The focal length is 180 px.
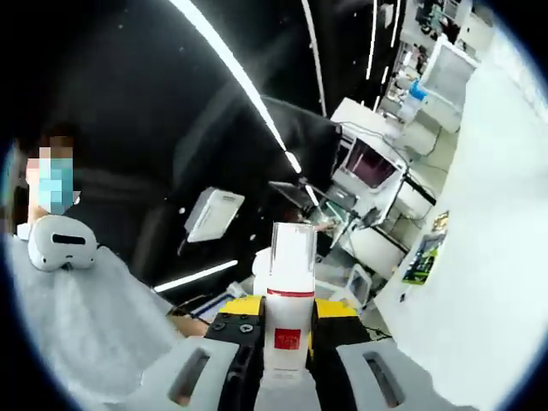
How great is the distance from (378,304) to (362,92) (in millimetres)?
6027

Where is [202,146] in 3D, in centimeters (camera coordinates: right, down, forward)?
(-109.1, -89.3, 208.4)

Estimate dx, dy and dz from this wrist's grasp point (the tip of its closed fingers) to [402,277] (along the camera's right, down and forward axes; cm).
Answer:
(31.3, 12.1, 28.0)

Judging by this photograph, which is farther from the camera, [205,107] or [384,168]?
[205,107]

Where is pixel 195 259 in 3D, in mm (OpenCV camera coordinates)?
(-1879, 927, 3379)

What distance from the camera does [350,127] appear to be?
13.083ft

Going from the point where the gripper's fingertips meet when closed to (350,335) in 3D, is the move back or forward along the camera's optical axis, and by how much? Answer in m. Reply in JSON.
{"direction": "back", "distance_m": 0.062}

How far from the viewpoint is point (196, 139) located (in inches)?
76.22

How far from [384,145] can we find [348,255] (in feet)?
10.732

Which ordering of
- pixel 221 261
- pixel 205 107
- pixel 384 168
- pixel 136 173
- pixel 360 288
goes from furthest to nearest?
pixel 221 261, pixel 205 107, pixel 136 173, pixel 360 288, pixel 384 168

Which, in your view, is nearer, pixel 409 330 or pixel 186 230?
pixel 409 330

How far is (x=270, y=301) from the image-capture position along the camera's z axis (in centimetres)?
9.1

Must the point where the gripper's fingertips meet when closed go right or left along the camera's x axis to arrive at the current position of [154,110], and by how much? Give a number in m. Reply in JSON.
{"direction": "left", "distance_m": 1.360}

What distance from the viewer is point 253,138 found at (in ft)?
8.865

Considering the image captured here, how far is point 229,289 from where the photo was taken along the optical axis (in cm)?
455.8

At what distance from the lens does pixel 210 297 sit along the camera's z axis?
460.4 centimetres

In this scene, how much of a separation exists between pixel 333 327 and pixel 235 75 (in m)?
2.087

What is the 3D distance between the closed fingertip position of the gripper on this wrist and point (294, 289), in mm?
39

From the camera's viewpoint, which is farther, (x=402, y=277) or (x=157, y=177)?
(x=157, y=177)

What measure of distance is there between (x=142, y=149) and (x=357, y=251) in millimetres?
2573

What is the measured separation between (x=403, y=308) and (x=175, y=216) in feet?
9.328

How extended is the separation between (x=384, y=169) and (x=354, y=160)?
18.9cm

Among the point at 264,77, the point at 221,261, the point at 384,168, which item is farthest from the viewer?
the point at 221,261

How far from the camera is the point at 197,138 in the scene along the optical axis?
1.937 meters

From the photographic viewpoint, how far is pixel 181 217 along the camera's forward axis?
8.243ft

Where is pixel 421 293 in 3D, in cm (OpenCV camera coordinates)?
(29.4, 17.0, 28.2)

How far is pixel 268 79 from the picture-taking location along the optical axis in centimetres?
213.0
